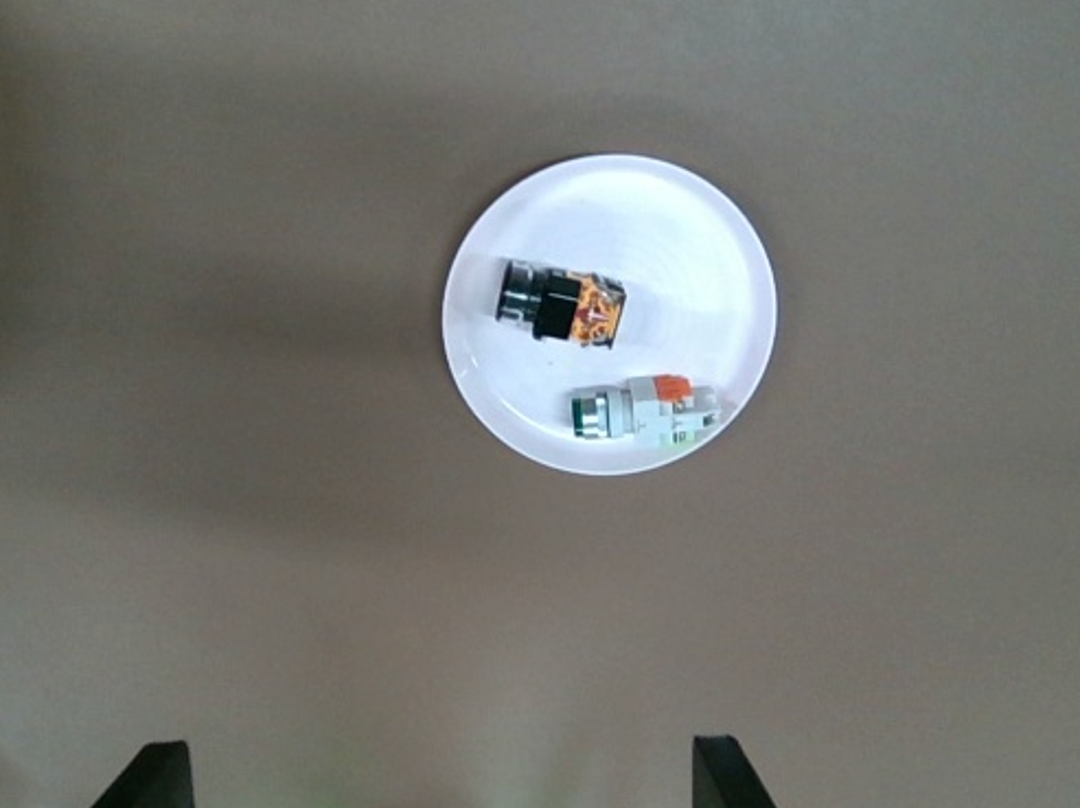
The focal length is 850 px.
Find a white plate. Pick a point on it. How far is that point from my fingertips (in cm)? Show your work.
Where the fingertips would meet: pixel (442, 754), depth ≈ 16.4 cm
White plate: pixel (627, 217), depth ≈ 45.9 cm
Forward = object depth - fingertip depth = 45.9 - 16.4 = 29.5 cm
Right of the fingertips ≈ 8.1 cm
Down from the fingertips ≈ -18.3 cm
Distance = √(forward² + right² + down²) = √(29.5² + 8.1² + (-18.3)²) = 35.6 cm
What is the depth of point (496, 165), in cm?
45.7
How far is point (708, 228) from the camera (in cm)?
45.7
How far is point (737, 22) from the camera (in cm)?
42.0
